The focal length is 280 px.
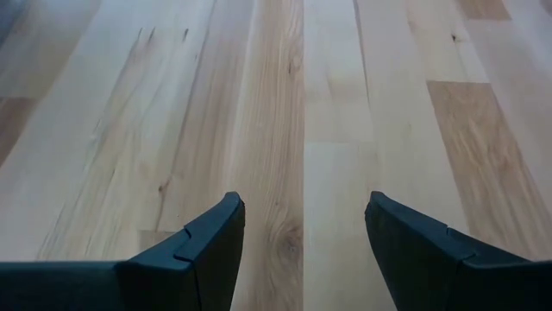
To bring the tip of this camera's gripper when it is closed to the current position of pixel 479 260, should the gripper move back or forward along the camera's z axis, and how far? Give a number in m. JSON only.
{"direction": "back", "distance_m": 0.052}

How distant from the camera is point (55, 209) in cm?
14.9

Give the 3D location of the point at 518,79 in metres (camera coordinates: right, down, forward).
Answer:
(0.175, -0.058, 0.202)

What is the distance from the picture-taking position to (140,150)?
0.168 metres

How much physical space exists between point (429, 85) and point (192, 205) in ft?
0.586

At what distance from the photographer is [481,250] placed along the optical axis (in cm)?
6.2

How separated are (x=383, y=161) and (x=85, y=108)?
0.638 feet

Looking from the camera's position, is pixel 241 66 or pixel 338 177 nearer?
pixel 338 177

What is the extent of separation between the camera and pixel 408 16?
0.236m

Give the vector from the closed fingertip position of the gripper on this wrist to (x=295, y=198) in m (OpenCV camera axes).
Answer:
(-0.001, 0.003, 0.045)

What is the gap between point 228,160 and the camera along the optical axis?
0.544ft

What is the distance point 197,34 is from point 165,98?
0.223 ft

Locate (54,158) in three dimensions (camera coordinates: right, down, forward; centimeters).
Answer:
(-13.3, 0.0, 16.4)

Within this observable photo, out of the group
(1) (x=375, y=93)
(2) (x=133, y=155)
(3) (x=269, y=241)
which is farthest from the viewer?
(1) (x=375, y=93)

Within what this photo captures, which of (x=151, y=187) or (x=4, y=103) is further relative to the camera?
(x=4, y=103)

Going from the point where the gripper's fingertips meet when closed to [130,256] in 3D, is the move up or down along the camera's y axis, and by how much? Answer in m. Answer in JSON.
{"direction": "down", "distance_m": 0.029}

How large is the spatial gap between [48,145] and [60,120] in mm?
19

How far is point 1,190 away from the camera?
154 millimetres

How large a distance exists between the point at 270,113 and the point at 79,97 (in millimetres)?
131

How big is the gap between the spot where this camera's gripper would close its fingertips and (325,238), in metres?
0.043

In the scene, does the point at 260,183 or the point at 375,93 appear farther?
the point at 375,93

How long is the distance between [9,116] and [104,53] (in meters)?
0.074

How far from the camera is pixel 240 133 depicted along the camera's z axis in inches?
6.89

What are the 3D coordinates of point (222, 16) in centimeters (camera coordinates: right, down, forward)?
(-4.6, -11.8, 23.2)

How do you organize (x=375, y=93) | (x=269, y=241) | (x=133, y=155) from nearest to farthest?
(x=269, y=241) < (x=133, y=155) < (x=375, y=93)

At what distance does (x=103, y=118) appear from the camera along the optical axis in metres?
0.179

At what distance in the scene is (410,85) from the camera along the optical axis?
7.76 inches
